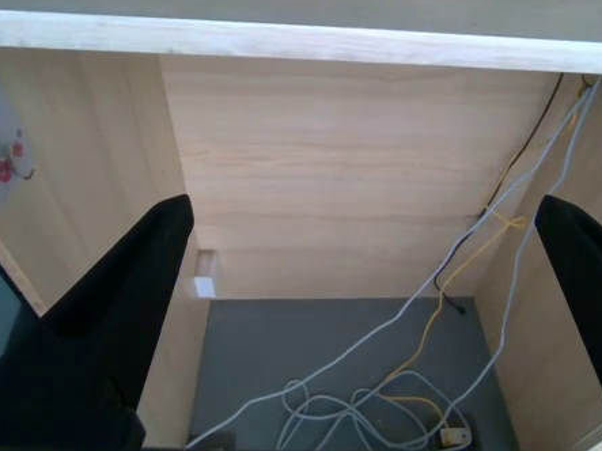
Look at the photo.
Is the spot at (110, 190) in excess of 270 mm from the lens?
yes
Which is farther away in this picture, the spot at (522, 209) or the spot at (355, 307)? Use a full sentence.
Comparing the spot at (355, 307) and the spot at (522, 209), the more distant object is the spot at (355, 307).
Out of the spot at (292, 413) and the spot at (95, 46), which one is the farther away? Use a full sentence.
Seen from the camera, of the spot at (292, 413) and the spot at (95, 46) the further one is the spot at (292, 413).
